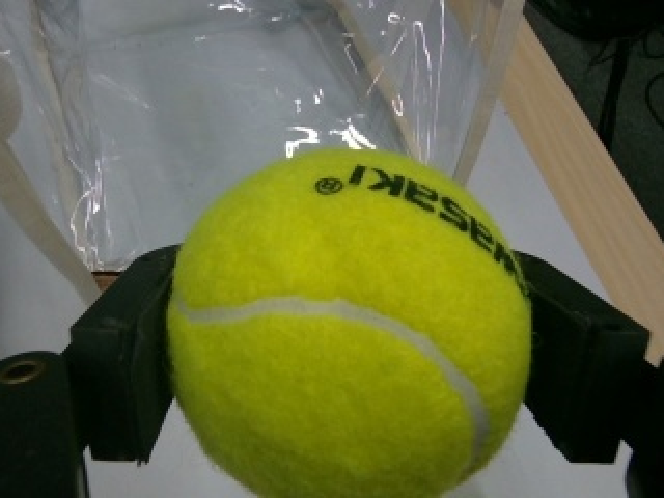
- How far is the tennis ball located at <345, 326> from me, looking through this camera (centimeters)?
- Around 6.1 cm.
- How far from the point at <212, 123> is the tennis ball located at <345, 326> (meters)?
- Around 0.297 m.
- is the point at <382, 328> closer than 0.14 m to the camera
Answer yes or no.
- Yes.
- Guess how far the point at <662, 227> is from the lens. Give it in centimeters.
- Around 123.6 cm.
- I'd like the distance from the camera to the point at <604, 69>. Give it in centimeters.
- Around 139.7 cm.
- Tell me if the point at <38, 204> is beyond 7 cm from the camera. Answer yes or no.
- Yes.
